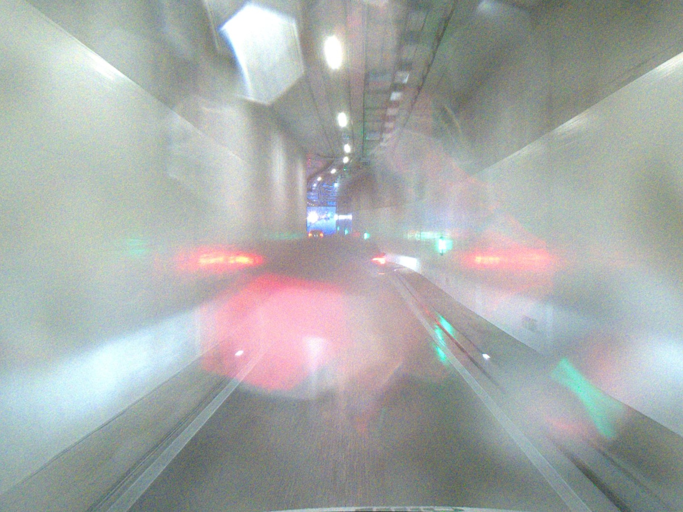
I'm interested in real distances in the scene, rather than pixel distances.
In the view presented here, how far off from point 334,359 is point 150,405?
3406 millimetres

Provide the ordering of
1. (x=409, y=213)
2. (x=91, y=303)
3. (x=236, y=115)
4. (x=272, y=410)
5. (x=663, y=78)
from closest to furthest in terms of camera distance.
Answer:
1. (x=91, y=303)
2. (x=663, y=78)
3. (x=272, y=410)
4. (x=236, y=115)
5. (x=409, y=213)

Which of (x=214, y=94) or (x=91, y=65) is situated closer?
(x=91, y=65)

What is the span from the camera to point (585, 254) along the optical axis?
8.07 meters

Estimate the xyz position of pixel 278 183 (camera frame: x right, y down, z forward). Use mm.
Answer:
(-1709, -1893, 19002)

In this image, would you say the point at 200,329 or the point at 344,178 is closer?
the point at 200,329

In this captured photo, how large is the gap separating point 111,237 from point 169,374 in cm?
233

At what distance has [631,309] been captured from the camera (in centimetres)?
675

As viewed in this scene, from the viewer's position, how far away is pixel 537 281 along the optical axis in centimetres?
1031

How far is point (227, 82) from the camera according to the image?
11.5 metres

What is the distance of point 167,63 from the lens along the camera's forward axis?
26.3ft

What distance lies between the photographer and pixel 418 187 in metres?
30.4

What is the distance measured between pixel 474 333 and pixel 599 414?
19.6ft

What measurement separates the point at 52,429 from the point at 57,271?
3.42ft

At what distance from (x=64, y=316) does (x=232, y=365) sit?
4.25 meters

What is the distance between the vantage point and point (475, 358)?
976cm

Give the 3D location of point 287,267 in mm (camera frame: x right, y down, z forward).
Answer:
(-1587, 337, 20545)

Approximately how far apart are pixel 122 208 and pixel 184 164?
2.40 metres

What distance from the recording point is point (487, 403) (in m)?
7.08

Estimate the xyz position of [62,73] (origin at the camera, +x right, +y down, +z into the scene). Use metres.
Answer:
(-2.04, -1.28, 5.15)

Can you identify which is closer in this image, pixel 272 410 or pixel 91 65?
pixel 91 65

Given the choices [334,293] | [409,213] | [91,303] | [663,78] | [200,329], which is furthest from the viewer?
[409,213]

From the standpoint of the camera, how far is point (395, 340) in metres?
11.7
